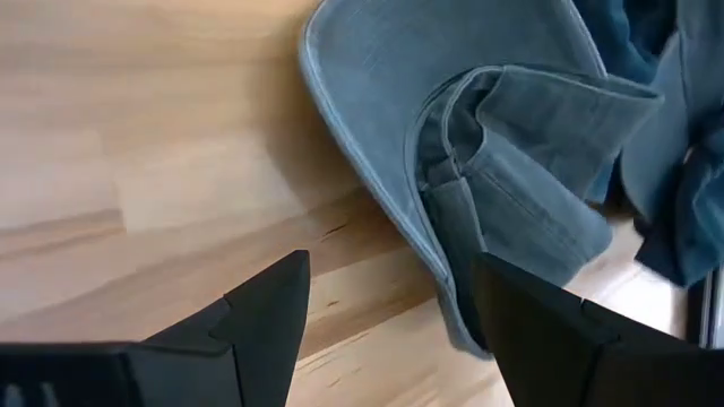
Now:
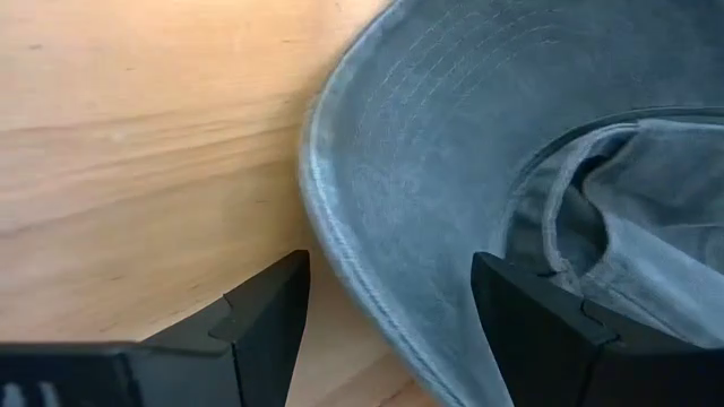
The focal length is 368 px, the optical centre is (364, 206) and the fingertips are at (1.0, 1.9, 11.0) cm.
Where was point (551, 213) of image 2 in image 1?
[445, 116]
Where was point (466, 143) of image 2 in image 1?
[397, 65]
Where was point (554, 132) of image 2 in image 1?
[456, 70]
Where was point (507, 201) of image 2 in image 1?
[422, 110]
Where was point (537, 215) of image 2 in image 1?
[439, 118]
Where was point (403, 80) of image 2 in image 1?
[362, 19]
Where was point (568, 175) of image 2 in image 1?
[456, 93]
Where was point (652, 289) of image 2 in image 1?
[504, 173]
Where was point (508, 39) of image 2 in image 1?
[425, 4]
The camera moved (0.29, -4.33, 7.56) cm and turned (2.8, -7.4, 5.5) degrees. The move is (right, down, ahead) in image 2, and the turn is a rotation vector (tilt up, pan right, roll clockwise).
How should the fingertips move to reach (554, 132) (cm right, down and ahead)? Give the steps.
Same point in image 1: (456, 70)
Lens distortion: small
Without the rotation = (456, 70) rotated by (-2.8, 7.4, -5.5) degrees = (493, 75)
Disparity in x = 493 − 554 = -61 px
Pixels from centre = 493 − 364 = 129 px
Depth = (focal length × move right − pixels from centre × move ahead) / disparity = (368 × 0.29 − 129 × 7.56) / (-61) = (106.72 − 975.24) / (-61) = -868.52 / (-61) = 14.2 cm
Right of the camera = (x − centre x) × depth / focal length = (554 − 364) × 14.2 / 368 = 7.3 cm
Down from the camera = (y − centre y) × depth / focal length = (132 − 206) × 14.2 / 368 = -2.9 cm
Offset = (right, down, depth) − fingertips = (7.3, -2.9, 14.2) − (1.0, 1.9, 11.0) = (6.3, -4.8, 3.2) cm
Is that point where the fingertips would close? no
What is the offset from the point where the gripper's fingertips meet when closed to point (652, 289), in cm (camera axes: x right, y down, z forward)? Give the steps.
Same point in image 1: (504, 173)
Lens distortion: small
Without the rotation = (504, 173) rotated by (-2.8, 7.4, -5.5) degrees = (557, 173)
Disparity in y = 173 − 289 = -116 px
Pixels from centre = 173 − 206 = -33 px
Depth = (focal length × move down − pixels from centre × move ahead) / disparity = (368 × (-4.33) − (-33) × 7.56) / (-116) = (-1593.44 − (-249.48)) / (-116) = -1343.96 / (-116) = 11.6 cm
Right of the camera = (x − centre x) × depth / focal length = (652 − 364) × 11.6 / 368 = 9.1 cm
Down from the camera = (y − centre y) × depth / focal length = (289 − 206) × 11.6 / 368 = 2.6 cm
Offset = (right, down, depth) − fingertips = (9.1, 2.6, 11.6) − (1.0, 1.9, 11.0) = (8.1, 0.7, 0.6) cm
Is that point where the fingertips would close? no
